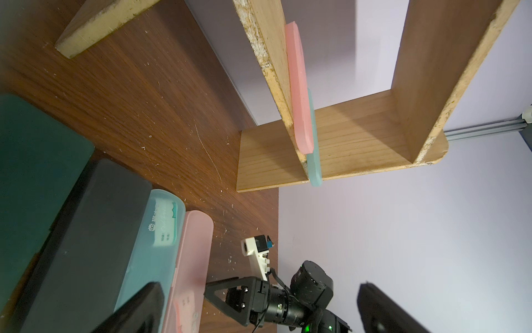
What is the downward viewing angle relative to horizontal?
20°
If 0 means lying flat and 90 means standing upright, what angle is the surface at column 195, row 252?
3°
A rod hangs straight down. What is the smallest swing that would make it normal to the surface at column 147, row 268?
1°
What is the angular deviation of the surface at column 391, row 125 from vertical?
0°
